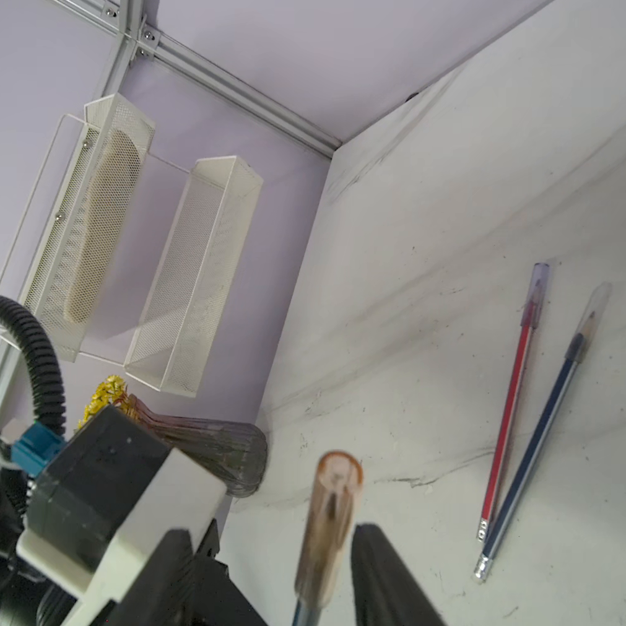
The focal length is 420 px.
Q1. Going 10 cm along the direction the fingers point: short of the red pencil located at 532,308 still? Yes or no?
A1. yes

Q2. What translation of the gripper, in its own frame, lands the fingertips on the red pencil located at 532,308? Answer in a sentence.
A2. You'd move 19.5 cm right, 4.8 cm down and 21.6 cm forward.

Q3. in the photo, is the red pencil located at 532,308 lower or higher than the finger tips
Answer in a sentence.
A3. The red pencil located at 532,308 is higher in the photo.

